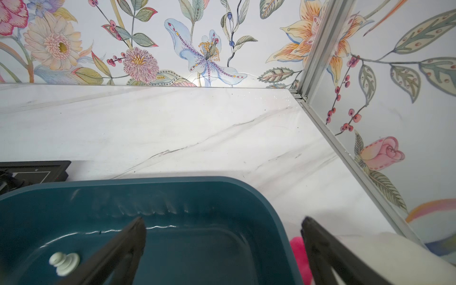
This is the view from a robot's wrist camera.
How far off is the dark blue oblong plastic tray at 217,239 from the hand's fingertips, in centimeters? Approximately 9.2 centimetres.
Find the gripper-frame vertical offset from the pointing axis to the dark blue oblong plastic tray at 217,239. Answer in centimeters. 8.1 centimetres down.
